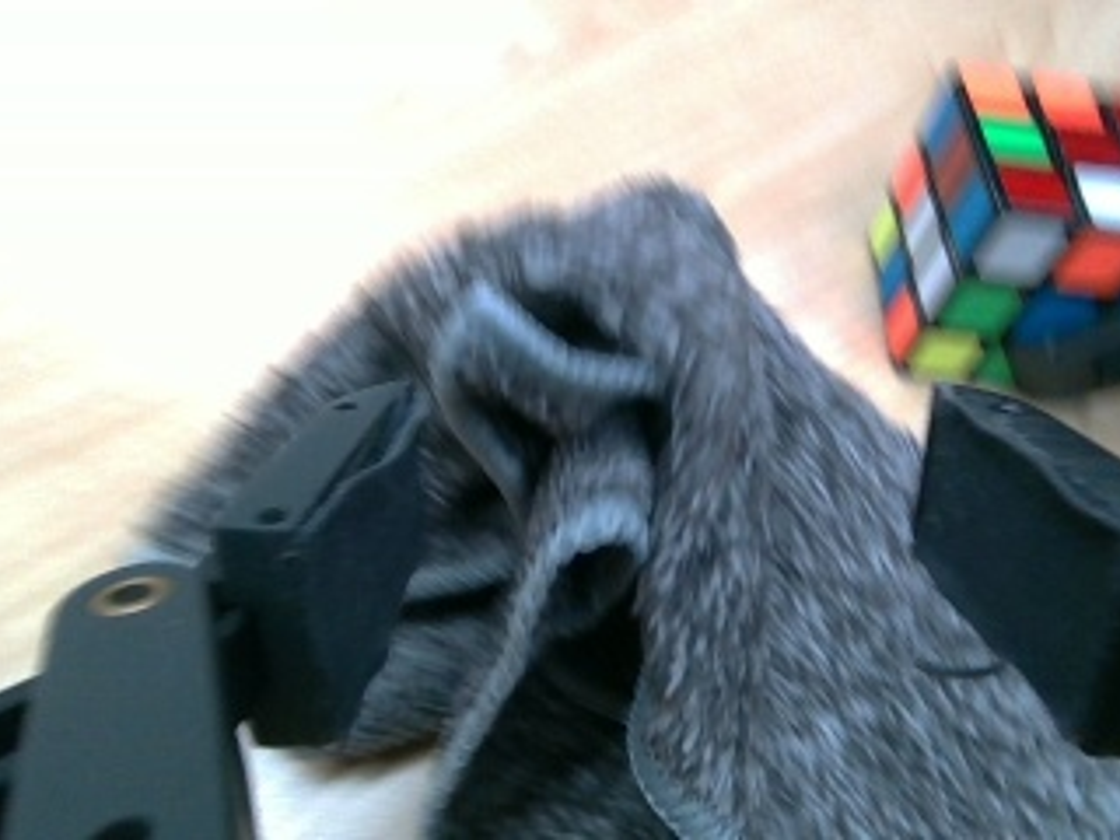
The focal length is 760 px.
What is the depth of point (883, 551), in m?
0.167
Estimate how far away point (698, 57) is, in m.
0.284
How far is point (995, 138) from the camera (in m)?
0.178
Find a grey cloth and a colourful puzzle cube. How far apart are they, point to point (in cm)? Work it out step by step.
Grey cloth: at (691, 666), depth ≈ 10.3 cm
Colourful puzzle cube: at (1055, 218), depth ≈ 16.5 cm
Difference across the image ≈ 11.7 cm
Depth difference = 16.5 - 10.3 = 6.2 cm
Total distance = √(difference across the image² + depth difference²) = √(11.7² + 6.2²) = 13.2 cm
